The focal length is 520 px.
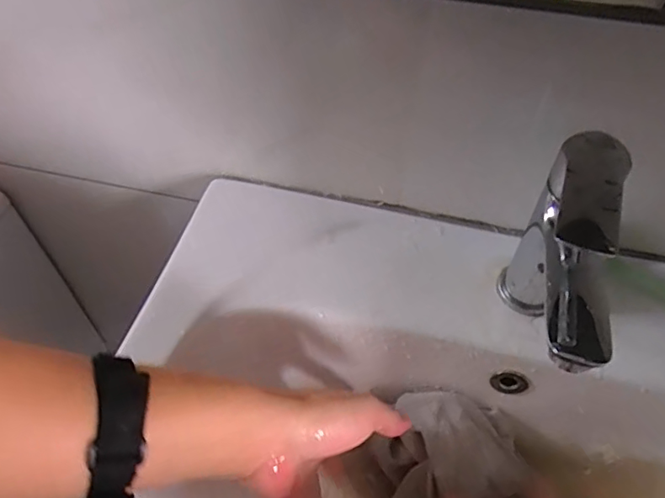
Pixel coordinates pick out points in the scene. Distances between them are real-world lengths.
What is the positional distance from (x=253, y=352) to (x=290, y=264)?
80mm

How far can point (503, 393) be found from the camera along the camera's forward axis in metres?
0.434

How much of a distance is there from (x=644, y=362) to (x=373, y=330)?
8.56 inches

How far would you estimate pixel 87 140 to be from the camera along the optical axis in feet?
1.642

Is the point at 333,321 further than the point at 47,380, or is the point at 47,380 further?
the point at 333,321

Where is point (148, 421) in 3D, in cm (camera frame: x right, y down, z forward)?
(-9.5, 8.9, 26.8)

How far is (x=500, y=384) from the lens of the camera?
420mm

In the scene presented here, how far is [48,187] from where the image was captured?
0.598 meters

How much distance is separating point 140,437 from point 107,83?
10.69 inches

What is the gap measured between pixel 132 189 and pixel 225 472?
381 mm

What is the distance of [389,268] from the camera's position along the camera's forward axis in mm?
446

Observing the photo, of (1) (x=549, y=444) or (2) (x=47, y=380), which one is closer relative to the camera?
(2) (x=47, y=380)

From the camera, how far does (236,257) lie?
17.48 inches

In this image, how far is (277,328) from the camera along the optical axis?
428 mm

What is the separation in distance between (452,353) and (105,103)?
0.350 m

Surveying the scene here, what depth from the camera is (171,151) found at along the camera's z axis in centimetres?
48.4

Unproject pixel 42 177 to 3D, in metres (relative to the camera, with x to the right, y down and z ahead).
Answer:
(-0.328, -0.081, 0.586)

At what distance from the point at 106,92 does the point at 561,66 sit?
15.74 inches

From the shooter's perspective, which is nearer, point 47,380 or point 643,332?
point 47,380

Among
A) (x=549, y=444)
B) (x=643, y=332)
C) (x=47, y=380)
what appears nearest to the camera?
(x=47, y=380)

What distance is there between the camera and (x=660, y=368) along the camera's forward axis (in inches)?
16.28

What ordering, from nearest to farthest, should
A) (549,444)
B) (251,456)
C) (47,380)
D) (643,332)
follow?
1. (47,380)
2. (251,456)
3. (643,332)
4. (549,444)

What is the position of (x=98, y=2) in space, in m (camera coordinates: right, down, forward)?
(-0.132, -0.139, 0.293)
